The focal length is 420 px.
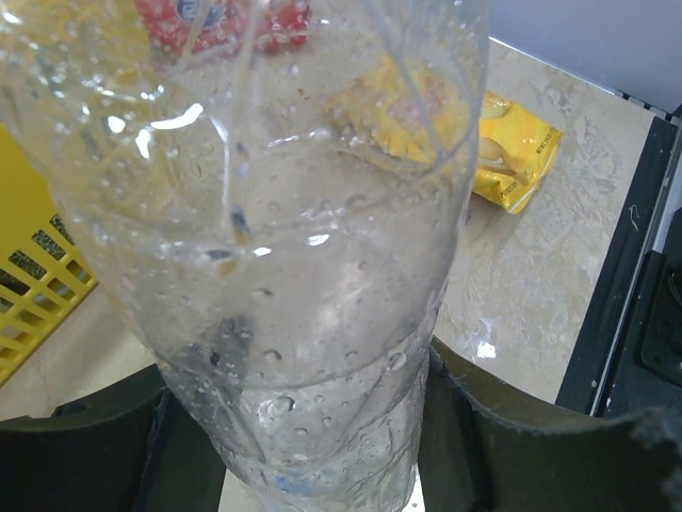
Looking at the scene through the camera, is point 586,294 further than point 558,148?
No

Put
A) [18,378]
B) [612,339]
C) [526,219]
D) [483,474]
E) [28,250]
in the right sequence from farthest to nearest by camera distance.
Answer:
[526,219] > [612,339] > [18,378] > [28,250] > [483,474]

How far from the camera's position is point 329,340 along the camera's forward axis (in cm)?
6.1

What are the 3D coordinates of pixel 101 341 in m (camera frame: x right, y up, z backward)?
(-0.210, -0.070, -0.351)

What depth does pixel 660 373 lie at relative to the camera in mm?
367

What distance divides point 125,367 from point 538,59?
23.75 inches

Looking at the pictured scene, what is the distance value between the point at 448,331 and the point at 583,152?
28.7cm

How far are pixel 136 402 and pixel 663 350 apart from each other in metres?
0.446

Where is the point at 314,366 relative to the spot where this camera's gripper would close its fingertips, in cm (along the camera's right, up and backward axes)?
(0.3, 0.9, 8.8)

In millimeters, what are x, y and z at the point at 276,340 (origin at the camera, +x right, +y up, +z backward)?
(-10, -12, -60)

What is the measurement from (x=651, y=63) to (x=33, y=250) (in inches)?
27.32

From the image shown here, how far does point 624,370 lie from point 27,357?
1.692ft

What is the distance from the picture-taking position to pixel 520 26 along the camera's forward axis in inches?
22.52

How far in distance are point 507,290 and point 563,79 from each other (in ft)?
1.059

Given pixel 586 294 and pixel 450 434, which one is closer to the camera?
pixel 450 434

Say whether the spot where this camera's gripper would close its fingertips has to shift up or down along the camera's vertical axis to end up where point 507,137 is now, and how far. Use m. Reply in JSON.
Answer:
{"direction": "up", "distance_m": 0.156}

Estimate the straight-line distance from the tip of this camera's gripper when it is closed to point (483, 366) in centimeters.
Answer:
26.2

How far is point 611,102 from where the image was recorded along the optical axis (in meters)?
0.524

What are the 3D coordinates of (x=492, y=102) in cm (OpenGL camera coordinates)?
(16.4, 17.6, -46.6)

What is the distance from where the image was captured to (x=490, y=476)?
0.200ft

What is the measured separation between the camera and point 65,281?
321 mm

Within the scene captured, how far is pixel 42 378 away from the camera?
335 mm

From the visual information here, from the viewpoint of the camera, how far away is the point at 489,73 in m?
0.530

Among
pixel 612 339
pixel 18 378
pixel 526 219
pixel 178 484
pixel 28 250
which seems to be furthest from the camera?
pixel 526 219

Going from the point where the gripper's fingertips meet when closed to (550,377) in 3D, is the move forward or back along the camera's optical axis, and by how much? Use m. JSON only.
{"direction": "forward", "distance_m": 0.218}

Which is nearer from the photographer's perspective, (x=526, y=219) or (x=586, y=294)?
(x=586, y=294)

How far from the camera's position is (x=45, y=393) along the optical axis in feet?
1.085
